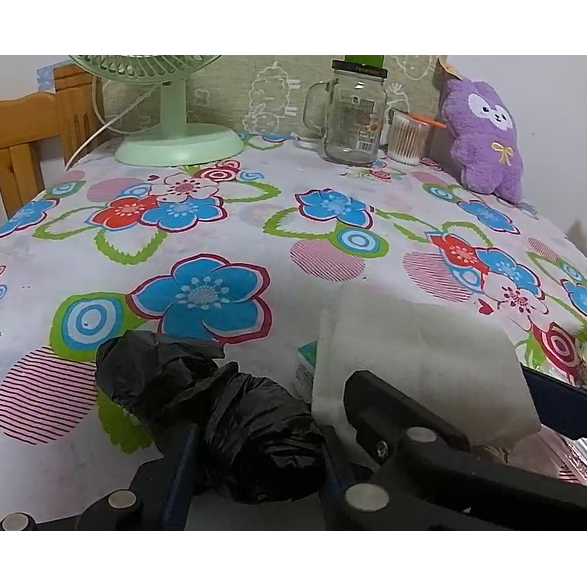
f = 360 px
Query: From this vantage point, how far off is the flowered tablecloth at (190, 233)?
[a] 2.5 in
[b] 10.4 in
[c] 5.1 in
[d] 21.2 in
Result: [b] 10.4 in
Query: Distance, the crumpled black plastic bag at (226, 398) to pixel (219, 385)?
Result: 0.3 in
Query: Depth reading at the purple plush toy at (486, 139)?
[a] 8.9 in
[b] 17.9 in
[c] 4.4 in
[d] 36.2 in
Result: [b] 17.9 in
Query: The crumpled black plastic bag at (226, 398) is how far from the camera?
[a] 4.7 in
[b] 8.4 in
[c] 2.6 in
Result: [a] 4.7 in
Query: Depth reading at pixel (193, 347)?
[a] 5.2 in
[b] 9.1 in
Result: [a] 5.2 in
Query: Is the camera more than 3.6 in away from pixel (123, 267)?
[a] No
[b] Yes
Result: [b] Yes
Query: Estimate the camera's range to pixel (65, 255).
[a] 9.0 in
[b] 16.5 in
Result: [a] 9.0 in
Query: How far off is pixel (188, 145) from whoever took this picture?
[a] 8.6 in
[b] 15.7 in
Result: [b] 15.7 in
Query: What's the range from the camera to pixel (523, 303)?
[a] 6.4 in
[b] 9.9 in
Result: [b] 9.9 in
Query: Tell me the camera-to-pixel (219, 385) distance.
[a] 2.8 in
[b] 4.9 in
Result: [b] 4.9 in
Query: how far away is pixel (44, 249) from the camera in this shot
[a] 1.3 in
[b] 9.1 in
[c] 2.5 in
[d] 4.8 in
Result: [b] 9.1 in
